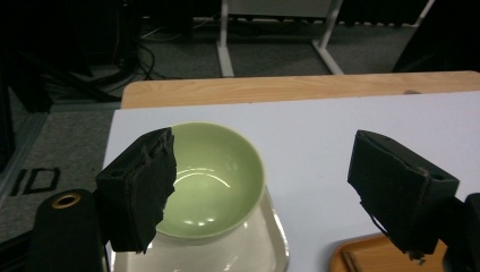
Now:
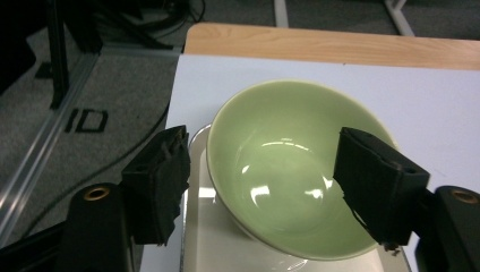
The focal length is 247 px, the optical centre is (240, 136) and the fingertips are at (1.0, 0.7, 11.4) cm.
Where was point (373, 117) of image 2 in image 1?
[250, 144]
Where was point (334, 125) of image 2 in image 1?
[230, 151]
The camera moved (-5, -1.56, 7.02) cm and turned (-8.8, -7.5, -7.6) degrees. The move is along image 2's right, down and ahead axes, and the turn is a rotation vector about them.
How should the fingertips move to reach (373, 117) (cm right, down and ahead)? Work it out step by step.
In image 1: (250, 144)
Lens distortion: small
With the camera's turn undone = (250, 144) rotated by (8.8, 7.5, 7.6) degrees = (284, 109)
Shift in x = 284 - 373 = -89 px
Pixels from centre = 284 - 240 = 44 px
Depth = (focal length × move right - pixels from centre × move ahead) / shift = (247 × (-5) - 44 × 7.02) / (-89) = (-1235 - 308.88) / (-89) = -1543.88 / (-89) = 17.3 cm
Right of the camera = (x - centre x) × depth / focal length = (373 - 240) × 17.3 / 247 = 9.3 cm
Down from the camera = (y - centre y) × depth / focal length = (117 - 136) × 17.3 / 247 = -1.3 cm
From the fingertips = (right, down, depth) - fingertips = (9.3, -1.3, 17.3) - (1.0, 0.7, 11.4) = (8.3, -2.0, 5.9) cm
Is that point where the fingertips would close? no
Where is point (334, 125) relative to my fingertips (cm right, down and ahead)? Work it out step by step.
In image 1: (230, 151)
Lens distortion: small
With the camera's turn undone = (230, 151) rotated by (8.8, 7.5, 7.6) degrees = (263, 114)
Shift in x = 263 - 334 = -71 px
Pixels from centre = 263 - 240 = 23 px
Depth = (focal length × move right - pixels from centre × move ahead) / shift = (247 × (-5) - 23 × 7.02) / (-71) = (-1235 - 161.46) / (-71) = -1396.46 / (-71) = 19.7 cm
Right of the camera = (x - centre x) × depth / focal length = (334 - 240) × 19.7 / 247 = 7.5 cm
Down from the camera = (y - centre y) × depth / focal length = (125 - 136) × 19.7 / 247 = -0.9 cm
From the fingertips = (right, down, depth) - fingertips = (7.5, -0.9, 19.7) - (1.0, 0.7, 11.4) = (6.5, -1.6, 8.3) cm
Is that point where the fingertips would close? no
